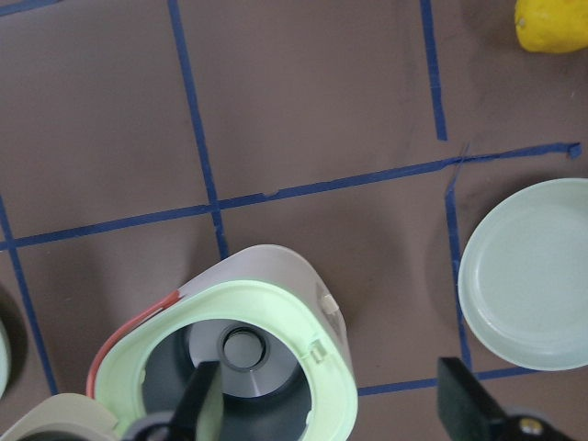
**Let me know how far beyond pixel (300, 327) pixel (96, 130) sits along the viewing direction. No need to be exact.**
142 millimetres.

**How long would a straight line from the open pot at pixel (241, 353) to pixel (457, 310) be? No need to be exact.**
235 millimetres.

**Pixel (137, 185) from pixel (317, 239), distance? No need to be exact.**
199 millimetres.

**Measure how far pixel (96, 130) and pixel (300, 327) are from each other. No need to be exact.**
306 millimetres.

